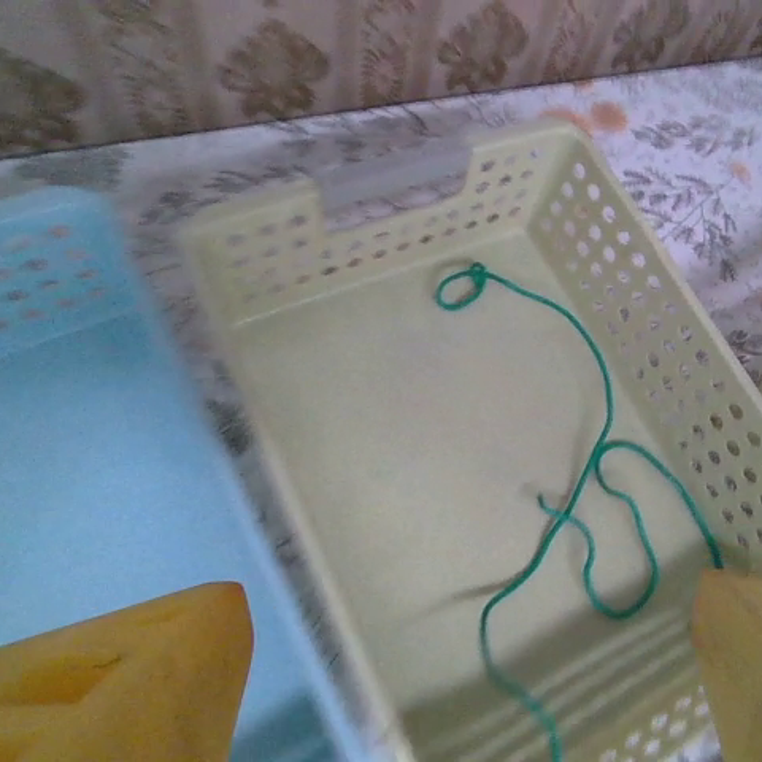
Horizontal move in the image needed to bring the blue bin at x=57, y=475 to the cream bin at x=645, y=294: right.
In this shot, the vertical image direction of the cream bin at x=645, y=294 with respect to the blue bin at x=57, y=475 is up.
